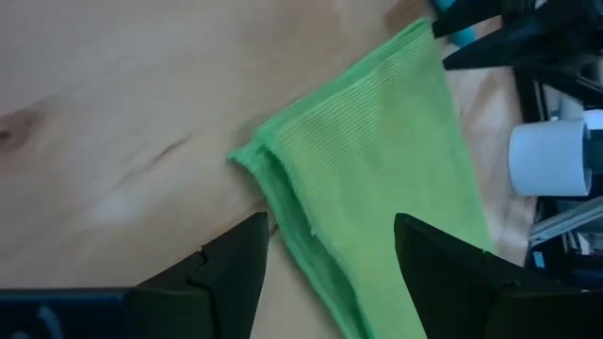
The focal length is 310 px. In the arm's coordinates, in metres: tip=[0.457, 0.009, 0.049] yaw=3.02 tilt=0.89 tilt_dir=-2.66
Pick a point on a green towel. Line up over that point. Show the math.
Green towel: at (354, 159)
Spot straight below the gripper: (275, 222)
Offset right in the image ~ 0.051 m
Offset up in the image ~ 0.032 m
Image right, in the arm's axes = (cos(yaw), sin(yaw)) = (cos(3.02), sin(3.02)) = (-0.993, 0.121)
Image up, in the arm's axes = (-sin(yaw), cos(yaw)) = (-0.121, -0.993)
Move = offset right * image right + offset up * image up = 0.051 * (-0.993, 0.121) + 0.032 * (-0.121, -0.993) = (-0.055, -0.026) m
Target = tip + move = (0.457, 0.009) + (-0.055, -0.026) = (0.402, -0.017) m
Distance to move = sqrt((-0.055)**2 + (-0.026)**2) = 0.061 m
Lined up before moving (within 0.02 m)? 0.061 >= 0.02, so no
